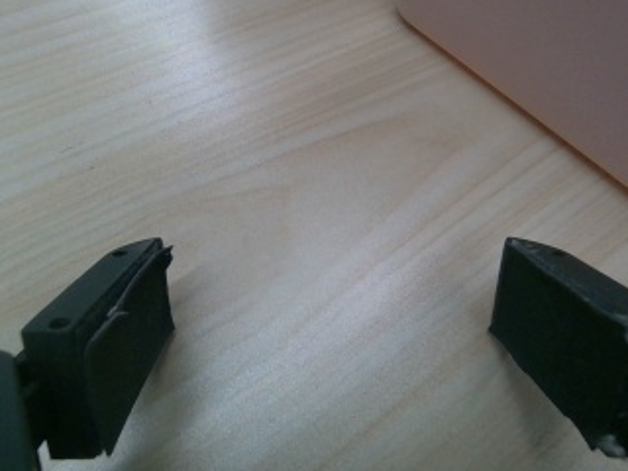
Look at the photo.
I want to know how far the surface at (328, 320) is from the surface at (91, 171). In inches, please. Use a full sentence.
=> The distance from the surface at (328, 320) to the surface at (91, 171) is 3.2 in.
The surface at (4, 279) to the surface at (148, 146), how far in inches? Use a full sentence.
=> The distance separating the surface at (4, 279) and the surface at (148, 146) is roughly 2.1 in.
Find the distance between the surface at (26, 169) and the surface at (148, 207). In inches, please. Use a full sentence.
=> Measured in 3D, the distance from the surface at (26, 169) to the surface at (148, 207) is 1.6 in.
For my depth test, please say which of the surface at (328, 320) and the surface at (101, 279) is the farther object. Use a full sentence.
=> Of the surface at (328, 320) and the surface at (101, 279), the more distant from the viewpoint is the surface at (328, 320).
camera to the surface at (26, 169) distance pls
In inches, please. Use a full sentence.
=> The surface at (26, 169) sits 4.8 in from the camera.
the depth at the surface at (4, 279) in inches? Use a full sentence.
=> The distance between the lens and the surface at (4, 279) is 4.1 in.
